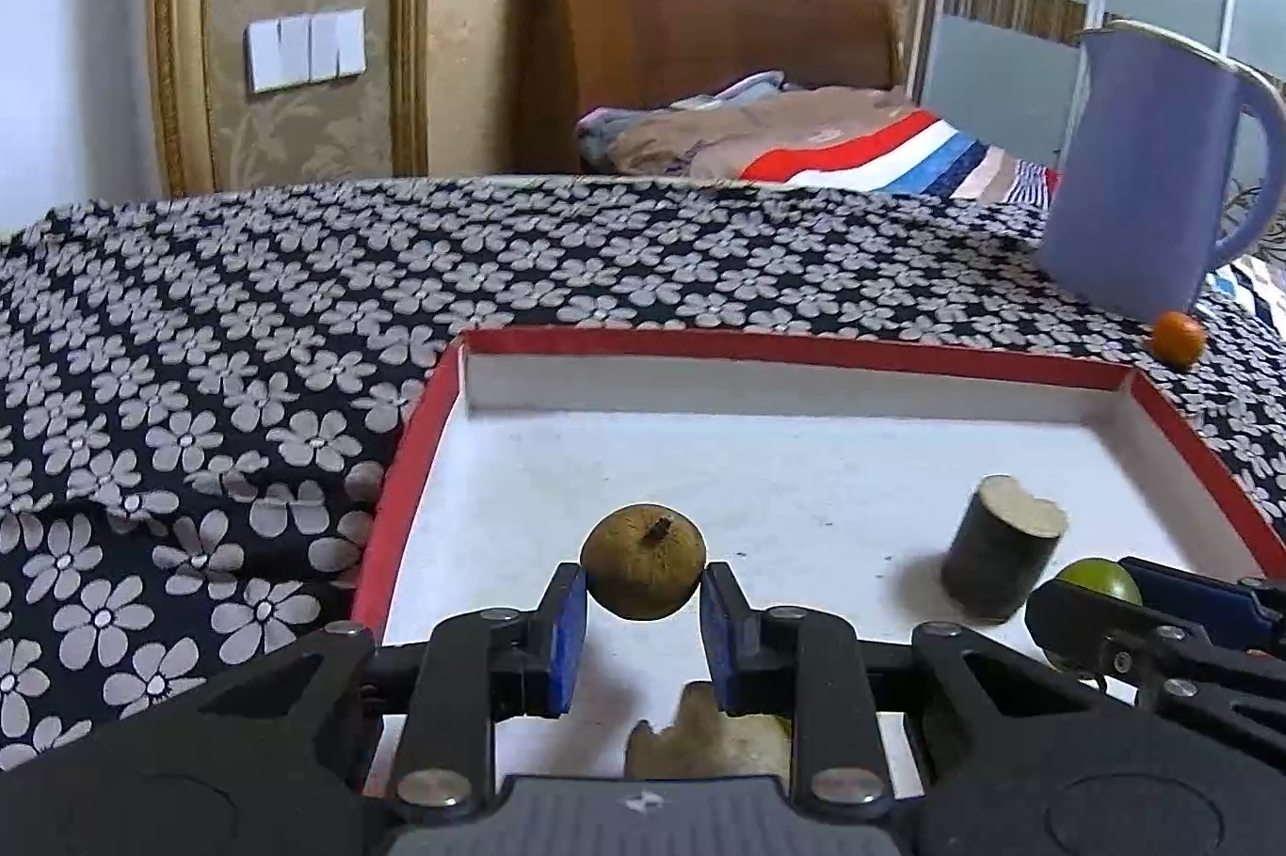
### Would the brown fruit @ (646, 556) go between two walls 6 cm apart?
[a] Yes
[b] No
a

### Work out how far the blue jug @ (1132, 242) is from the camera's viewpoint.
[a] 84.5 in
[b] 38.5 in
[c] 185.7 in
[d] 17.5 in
d

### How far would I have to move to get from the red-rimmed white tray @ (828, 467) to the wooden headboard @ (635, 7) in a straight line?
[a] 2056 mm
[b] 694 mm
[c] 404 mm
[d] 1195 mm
d

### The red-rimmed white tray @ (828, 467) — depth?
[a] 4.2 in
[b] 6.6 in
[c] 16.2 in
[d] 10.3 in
d

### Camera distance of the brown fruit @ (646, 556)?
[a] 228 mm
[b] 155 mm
b

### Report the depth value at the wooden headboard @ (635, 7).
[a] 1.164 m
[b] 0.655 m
a

